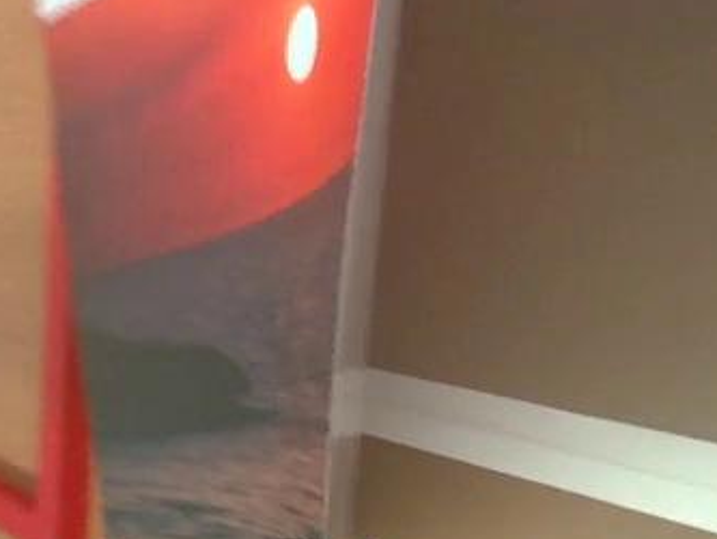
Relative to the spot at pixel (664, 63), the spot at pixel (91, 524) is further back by 188mm.
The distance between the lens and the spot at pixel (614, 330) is 262mm.
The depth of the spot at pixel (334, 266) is 306mm.
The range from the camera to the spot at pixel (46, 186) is 460mm.
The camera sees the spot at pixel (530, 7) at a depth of 278mm.
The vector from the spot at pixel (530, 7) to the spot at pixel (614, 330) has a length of 107mm.
